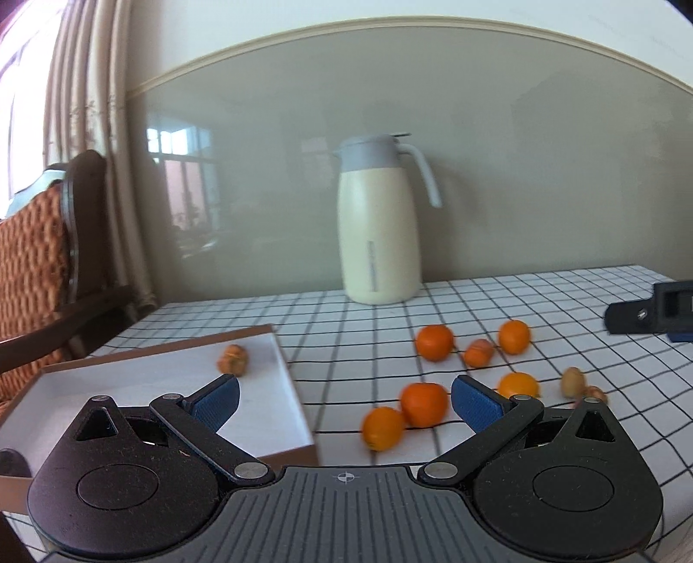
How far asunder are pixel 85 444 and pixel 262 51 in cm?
74.2

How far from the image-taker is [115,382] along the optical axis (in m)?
0.308

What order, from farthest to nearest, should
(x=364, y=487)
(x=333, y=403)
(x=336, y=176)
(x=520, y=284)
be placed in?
(x=336, y=176)
(x=520, y=284)
(x=333, y=403)
(x=364, y=487)

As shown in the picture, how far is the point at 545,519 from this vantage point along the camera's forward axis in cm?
4.0

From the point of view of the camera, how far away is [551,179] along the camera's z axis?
0.547 m

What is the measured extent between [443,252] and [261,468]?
60.5 centimetres

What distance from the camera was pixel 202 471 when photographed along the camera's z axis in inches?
2.23

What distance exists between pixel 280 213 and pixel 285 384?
1.389ft

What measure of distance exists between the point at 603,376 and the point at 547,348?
0.271ft

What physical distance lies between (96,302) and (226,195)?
1.155 ft

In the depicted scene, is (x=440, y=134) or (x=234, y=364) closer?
(x=234, y=364)

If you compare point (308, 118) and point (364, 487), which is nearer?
point (364, 487)

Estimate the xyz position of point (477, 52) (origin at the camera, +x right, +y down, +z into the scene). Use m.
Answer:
(0.272, -0.511, 0.485)

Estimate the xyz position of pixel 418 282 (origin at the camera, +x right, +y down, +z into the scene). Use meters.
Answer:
(0.120, -0.028, 0.532)

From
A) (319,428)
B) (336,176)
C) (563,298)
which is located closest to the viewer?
(319,428)

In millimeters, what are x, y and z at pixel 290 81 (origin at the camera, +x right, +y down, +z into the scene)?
(-113, -441, 541)

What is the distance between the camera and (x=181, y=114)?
57.2 cm

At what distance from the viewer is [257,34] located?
0.518 metres

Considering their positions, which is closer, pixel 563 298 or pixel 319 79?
pixel 563 298

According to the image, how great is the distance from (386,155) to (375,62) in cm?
25.7

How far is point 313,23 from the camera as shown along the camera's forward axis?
19.74 inches

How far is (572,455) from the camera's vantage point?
0.056 m

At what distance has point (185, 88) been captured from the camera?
21.80 inches
